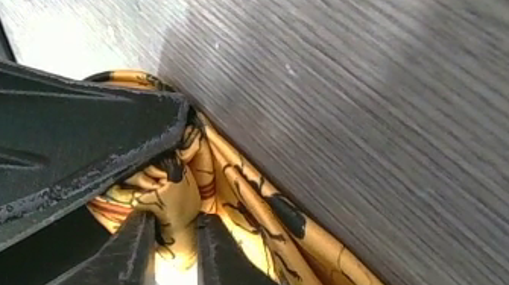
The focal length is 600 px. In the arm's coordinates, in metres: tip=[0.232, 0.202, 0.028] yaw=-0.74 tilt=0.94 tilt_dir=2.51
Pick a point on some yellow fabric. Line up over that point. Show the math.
Yellow fabric: pixel (204, 176)
Going straight down, the gripper lands at: (235, 186)
Offset right in the image ≈ -0.002 m
Offset up in the image ≈ 0.010 m
Image right, in the arm's axes = (cos(yaw), sin(yaw)) = (cos(-0.74), sin(-0.74)) = (0.738, -0.674)
Image up, in the arm's axes = (-sin(yaw), cos(yaw)) = (0.674, 0.738)
Move = offset right × image right + offset up × image up = -0.002 × (0.738, -0.674) + 0.010 × (0.674, 0.738) = (0.005, 0.009) m
New position = tip + move = (0.232, 0.202) + (0.005, 0.009) = (0.237, 0.211) m
Length of the move = √(0.005² + 0.009²) = 0.010 m
Lined up before the move (within 0.02 m)? 0.010 < 0.02, so yes
